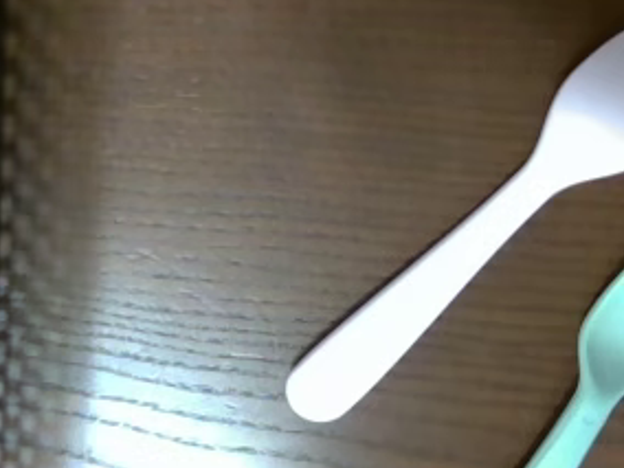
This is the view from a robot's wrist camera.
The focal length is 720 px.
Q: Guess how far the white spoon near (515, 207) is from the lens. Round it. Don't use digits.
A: twenty-two centimetres
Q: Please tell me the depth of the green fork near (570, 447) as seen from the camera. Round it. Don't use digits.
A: twenty-three centimetres
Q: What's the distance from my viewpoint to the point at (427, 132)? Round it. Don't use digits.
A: twenty-two centimetres
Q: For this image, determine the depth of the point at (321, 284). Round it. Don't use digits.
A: twenty-two centimetres
